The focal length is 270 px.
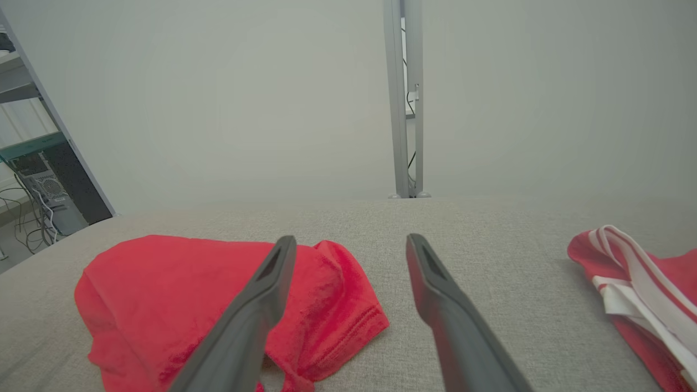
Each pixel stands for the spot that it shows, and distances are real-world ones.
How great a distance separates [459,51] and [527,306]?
1.787 ft

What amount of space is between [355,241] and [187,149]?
0.68m

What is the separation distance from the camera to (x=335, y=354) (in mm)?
179

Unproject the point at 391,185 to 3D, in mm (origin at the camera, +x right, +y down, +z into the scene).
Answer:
(115, -28, 731)

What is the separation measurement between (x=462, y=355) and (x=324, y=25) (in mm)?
676

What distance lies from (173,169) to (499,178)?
90.3cm

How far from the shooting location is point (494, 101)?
606mm

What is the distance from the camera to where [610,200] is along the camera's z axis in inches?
13.98

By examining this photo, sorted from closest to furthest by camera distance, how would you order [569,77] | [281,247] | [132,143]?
[281,247], [569,77], [132,143]

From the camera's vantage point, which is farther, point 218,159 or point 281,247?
point 218,159

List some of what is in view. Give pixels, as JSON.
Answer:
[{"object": "garment", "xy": [176, 296]}]

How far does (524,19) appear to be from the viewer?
53.6cm

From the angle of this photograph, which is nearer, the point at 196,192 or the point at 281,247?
the point at 281,247

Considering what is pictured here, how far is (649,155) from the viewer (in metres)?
0.58

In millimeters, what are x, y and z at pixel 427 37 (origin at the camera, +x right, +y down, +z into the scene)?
(162, -324, 584)

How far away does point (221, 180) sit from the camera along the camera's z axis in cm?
80.5

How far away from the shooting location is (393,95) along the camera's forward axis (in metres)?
0.64

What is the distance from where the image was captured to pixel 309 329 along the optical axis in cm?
18.3
